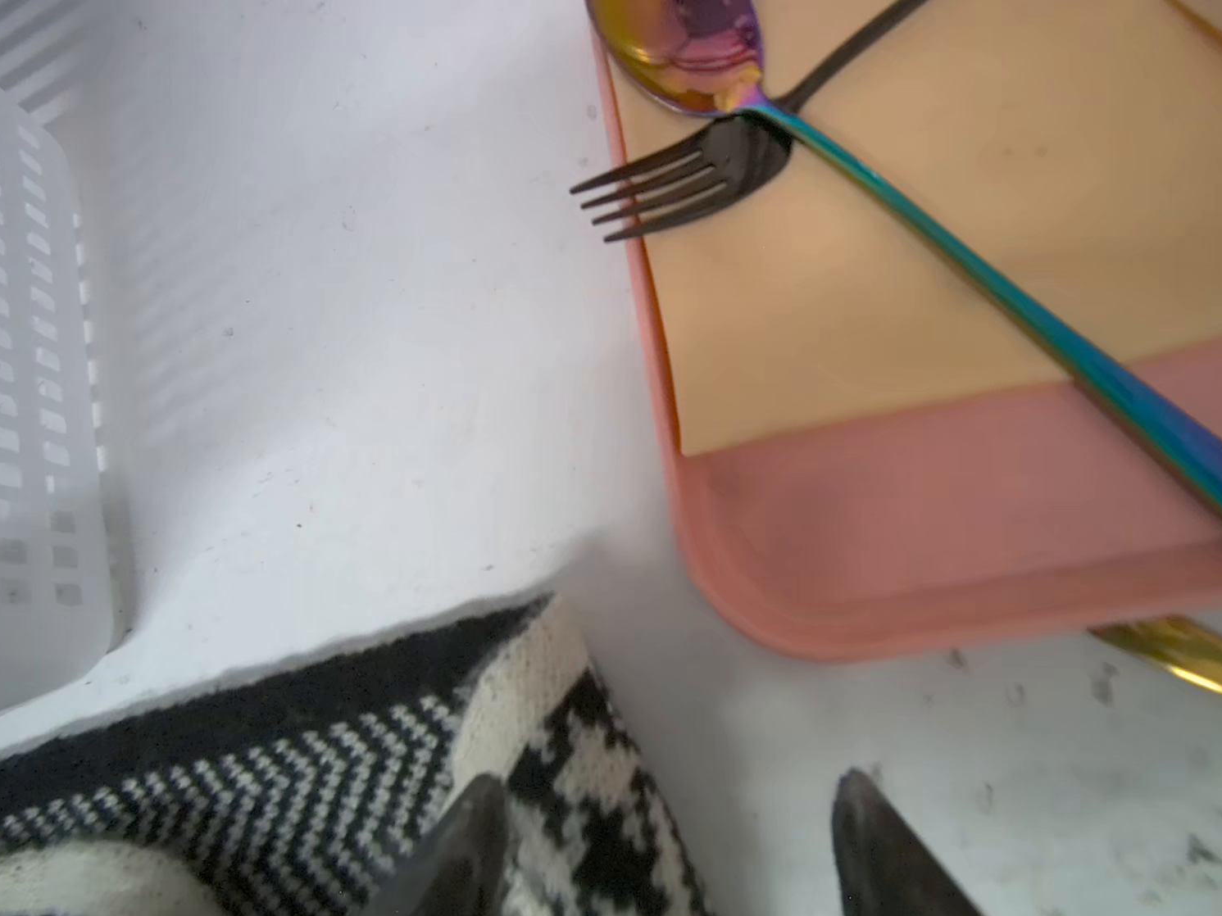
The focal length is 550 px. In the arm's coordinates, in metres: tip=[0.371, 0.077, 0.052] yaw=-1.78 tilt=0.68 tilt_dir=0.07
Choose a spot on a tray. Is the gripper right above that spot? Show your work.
Tray: at (939, 527)
Where the gripper would land: (700, 740)
Offset right in the image ≈ 0.057 m
Offset up in the image ≈ 0.048 m
Image right, in the arm's axes = (cos(yaw), sin(yaw)) = (cos(-1.78), sin(-1.78)) = (-0.208, -0.978)
Image up, in the arm's axes = (-sin(yaw), cos(yaw)) = (0.978, -0.208)
Move = offset right × image right + offset up × image up = 0.057 × (-0.208, -0.978) + 0.048 × (0.978, -0.208) = (0.035, -0.066) m
Goal = tip + move = (0.371, 0.077) + (0.035, -0.066) = (0.406, 0.011) m
Length of the move = √(0.035² + (-0.066)²) = 0.075 m
Lined up (within 0.02 m)? 0.075 ≥ 0.02, so no
